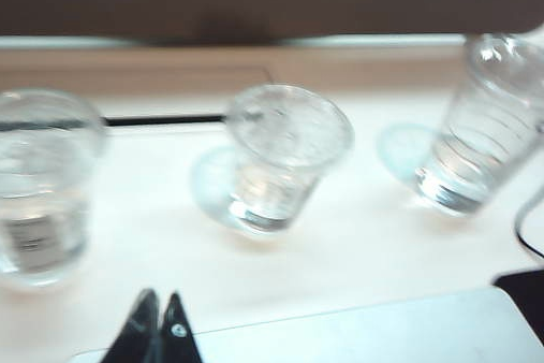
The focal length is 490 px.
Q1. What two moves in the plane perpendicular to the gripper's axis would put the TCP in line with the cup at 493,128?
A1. 228 millimetres to the right; 115 millimetres down

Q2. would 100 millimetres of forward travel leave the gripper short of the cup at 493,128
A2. yes

